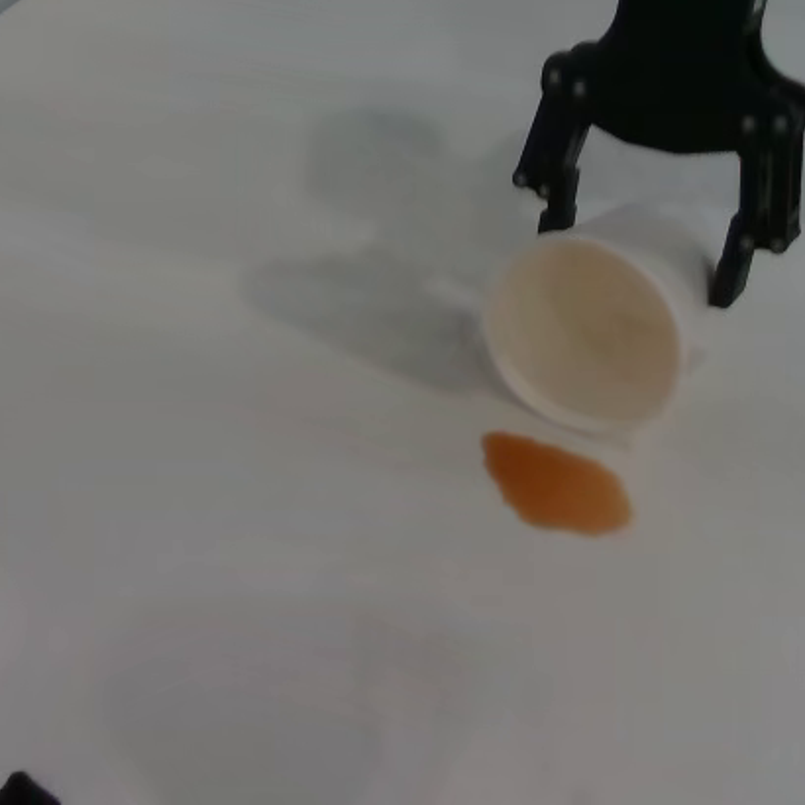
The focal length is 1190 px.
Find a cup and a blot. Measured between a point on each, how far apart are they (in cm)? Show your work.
Cup: at (595, 315), depth: about 40.9 cm
Blot: at (556, 489), depth: about 39.8 cm
Offset across the image: about 6.0 cm
Depth offset = 40.9 - 39.8 = 1.1 cm
Total distance = sqrt(offset across the image^2 + depth offset^2) = sqrt(6.0^2 + 1.1^2) = 6.1 cm
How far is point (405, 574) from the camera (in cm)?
36.3
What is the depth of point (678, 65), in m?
0.384
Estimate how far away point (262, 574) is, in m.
0.359
